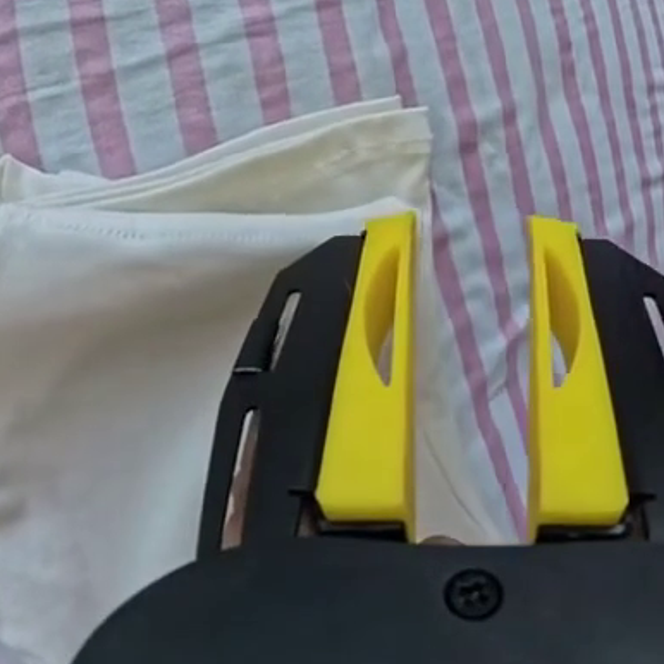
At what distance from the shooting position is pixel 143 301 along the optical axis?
0.319 m

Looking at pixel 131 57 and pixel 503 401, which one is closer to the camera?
pixel 131 57

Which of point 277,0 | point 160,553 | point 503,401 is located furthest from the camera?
point 503,401

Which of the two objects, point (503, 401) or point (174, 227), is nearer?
point (174, 227)

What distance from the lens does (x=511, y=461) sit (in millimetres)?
553

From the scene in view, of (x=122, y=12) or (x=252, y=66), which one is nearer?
(x=122, y=12)

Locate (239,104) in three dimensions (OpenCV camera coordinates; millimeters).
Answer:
(-77, -168, 343)

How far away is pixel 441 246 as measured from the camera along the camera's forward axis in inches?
17.65

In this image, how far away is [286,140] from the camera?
1.102 feet

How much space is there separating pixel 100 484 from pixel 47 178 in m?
0.213

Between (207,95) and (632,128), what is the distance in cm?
58.7

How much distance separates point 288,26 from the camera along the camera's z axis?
0.339 m

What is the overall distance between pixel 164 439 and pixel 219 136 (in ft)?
0.739

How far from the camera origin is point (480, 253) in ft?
1.557

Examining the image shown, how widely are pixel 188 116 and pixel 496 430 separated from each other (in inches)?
17.60

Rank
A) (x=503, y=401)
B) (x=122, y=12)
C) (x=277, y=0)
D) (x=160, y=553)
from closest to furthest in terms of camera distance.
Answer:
(x=122, y=12), (x=277, y=0), (x=160, y=553), (x=503, y=401)

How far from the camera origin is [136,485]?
35.5 centimetres

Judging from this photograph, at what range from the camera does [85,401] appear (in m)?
0.324

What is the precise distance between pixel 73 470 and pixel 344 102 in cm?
35.6

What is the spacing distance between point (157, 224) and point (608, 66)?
23.53 inches

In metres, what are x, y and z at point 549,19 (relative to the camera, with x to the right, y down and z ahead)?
(0.247, -0.367, 0.448)

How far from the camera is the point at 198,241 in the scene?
1.009ft

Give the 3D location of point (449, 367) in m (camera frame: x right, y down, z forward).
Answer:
(0.115, 0.037, 0.475)
